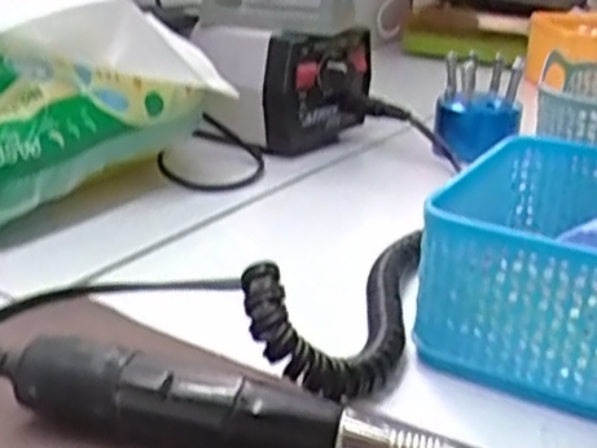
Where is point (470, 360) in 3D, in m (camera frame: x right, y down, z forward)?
(0.064, 0.051, 0.320)

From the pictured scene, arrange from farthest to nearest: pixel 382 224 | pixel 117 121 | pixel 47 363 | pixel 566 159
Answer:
pixel 382 224
pixel 117 121
pixel 566 159
pixel 47 363

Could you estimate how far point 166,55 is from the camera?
449 millimetres

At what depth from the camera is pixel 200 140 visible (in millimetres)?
551

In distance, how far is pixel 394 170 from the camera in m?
0.593

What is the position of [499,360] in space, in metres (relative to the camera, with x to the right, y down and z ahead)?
(0.073, 0.050, 0.313)

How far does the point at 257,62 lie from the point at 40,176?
191mm

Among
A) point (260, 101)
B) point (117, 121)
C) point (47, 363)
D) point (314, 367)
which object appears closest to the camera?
point (47, 363)

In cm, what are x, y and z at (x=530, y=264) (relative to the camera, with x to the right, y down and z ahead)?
(8.0, 1.4, 29.5)

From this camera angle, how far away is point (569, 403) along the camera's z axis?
0.999ft

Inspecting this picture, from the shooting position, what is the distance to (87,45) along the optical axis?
1.439 ft

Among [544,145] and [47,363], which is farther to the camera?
[544,145]

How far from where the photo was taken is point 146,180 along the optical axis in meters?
0.521

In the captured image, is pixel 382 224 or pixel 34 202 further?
pixel 382 224

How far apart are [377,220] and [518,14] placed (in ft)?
1.229

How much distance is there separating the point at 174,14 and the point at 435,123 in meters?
0.201

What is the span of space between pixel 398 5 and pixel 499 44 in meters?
0.142

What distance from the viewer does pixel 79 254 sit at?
1.686 ft

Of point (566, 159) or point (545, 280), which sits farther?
point (566, 159)

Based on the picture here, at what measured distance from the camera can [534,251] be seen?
11.51 inches

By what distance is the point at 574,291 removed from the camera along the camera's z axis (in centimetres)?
29.0

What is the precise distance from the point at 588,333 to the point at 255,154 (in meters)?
0.311
